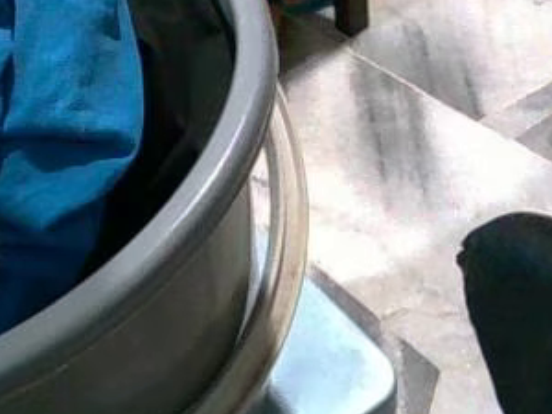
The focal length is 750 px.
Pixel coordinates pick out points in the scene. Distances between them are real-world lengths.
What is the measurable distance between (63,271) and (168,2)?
0.527 feet

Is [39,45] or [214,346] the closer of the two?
[39,45]

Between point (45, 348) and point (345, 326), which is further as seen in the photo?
point (345, 326)

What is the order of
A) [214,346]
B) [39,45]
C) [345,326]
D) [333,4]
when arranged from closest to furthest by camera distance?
[39,45] < [214,346] < [345,326] < [333,4]

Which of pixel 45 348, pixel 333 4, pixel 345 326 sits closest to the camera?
pixel 45 348

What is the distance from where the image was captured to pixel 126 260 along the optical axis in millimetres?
240

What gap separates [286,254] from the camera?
37.7 cm

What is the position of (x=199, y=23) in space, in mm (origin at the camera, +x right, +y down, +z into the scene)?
(-37, -86, 347)

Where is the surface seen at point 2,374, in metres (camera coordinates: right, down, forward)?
(-0.084, 0.052, 0.219)

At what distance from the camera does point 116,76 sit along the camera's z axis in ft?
0.91

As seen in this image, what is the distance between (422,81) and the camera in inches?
43.62

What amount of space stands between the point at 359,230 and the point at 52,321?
0.75 meters

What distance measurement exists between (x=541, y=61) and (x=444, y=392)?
0.53 meters

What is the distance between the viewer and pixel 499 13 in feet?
3.87

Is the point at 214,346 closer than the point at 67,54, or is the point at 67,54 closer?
the point at 67,54

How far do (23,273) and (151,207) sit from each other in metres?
0.06

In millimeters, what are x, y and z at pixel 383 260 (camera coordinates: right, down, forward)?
(127, 66, 927)

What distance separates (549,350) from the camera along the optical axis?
0.281ft

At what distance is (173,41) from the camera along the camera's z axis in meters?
0.35

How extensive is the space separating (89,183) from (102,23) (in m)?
0.07

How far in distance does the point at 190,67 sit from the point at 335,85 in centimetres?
80.6

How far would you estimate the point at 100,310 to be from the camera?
23.2cm

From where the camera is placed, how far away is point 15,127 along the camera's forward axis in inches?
9.75
